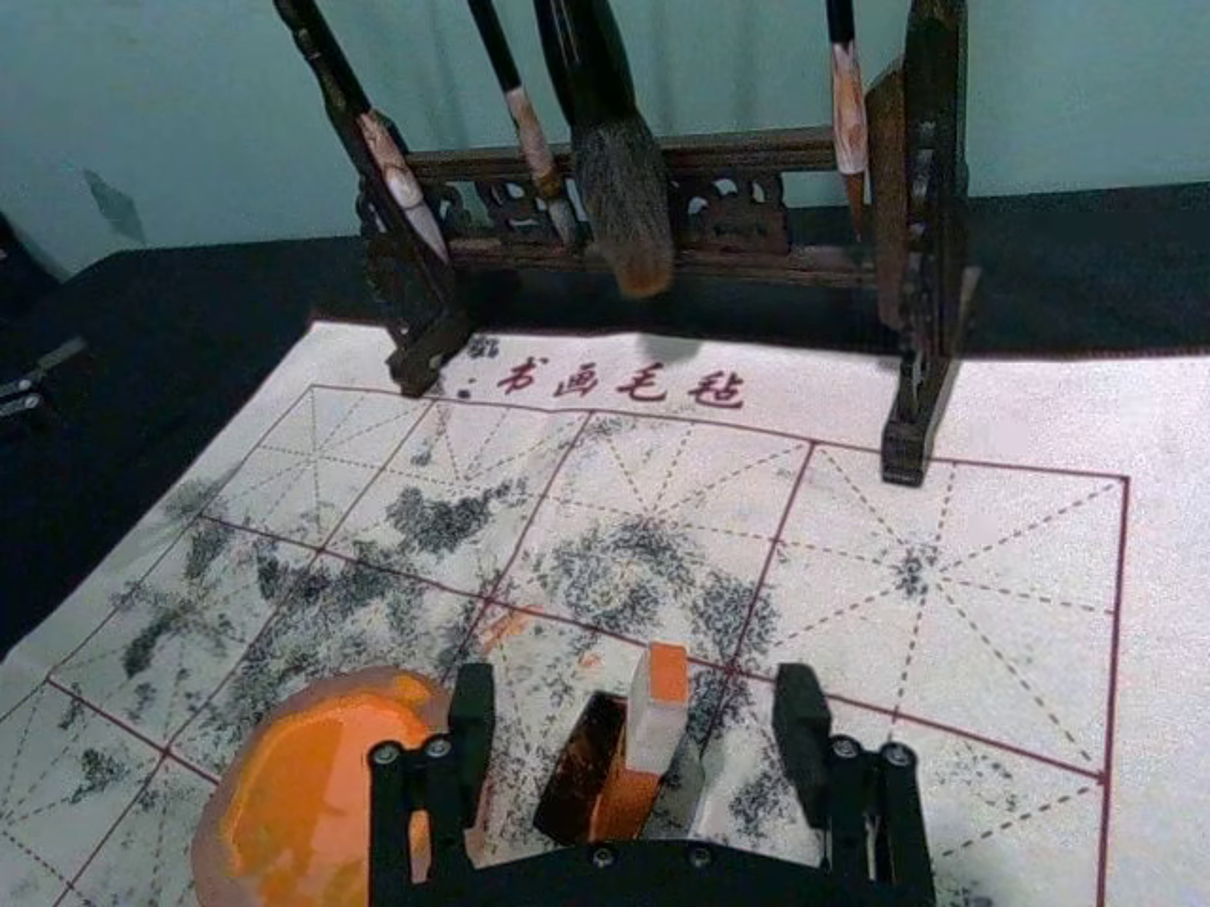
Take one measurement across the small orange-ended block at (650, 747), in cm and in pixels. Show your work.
Physical size ~ 1.2 cm
Endpoints: (623, 739), (674, 754)
Apparent size = sqrt((674 - 623)**2 + (754 - 739)**2) = 53 px
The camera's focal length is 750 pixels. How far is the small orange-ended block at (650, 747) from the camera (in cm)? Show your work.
Distance from the camera = focal length * physical size / apparent size = 750 * 1.2 / 53 = 17.0 cm
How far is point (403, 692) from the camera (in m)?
0.249
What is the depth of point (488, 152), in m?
0.312
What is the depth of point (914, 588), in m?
0.234
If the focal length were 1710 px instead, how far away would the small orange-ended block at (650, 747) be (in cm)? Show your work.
Distance from the camera = focal length * physical size / apparent size = 1710 * 1.2 / 53 = 38.7 cm
